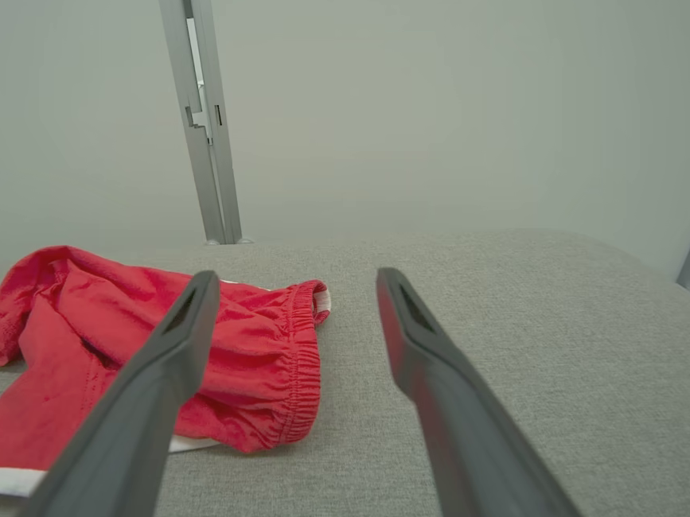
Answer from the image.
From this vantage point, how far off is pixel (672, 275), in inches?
Somewhere near 36.7 inches.
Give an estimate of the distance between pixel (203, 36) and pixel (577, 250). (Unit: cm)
It's about 61.6 centimetres.
